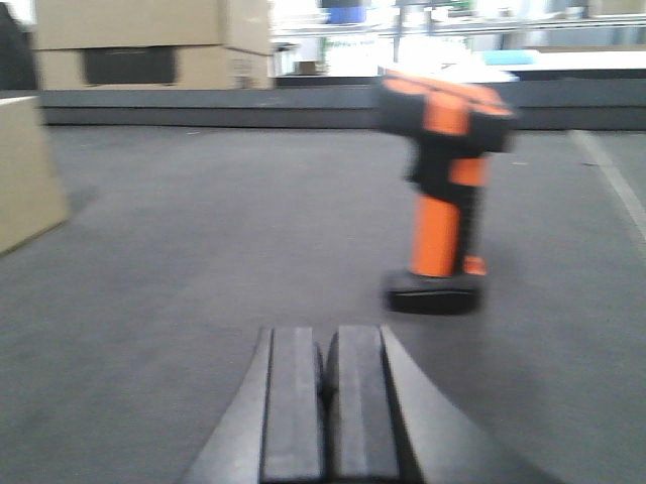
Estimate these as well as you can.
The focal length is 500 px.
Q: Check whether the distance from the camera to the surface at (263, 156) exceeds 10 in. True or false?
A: True.
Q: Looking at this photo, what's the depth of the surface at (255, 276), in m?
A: 0.463 m.
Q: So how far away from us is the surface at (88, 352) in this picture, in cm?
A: 37.4 cm.
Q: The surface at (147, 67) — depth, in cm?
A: 107.3 cm.
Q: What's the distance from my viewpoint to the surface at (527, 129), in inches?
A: 34.5 in.
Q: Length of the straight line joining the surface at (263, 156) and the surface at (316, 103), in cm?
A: 19.7 cm.
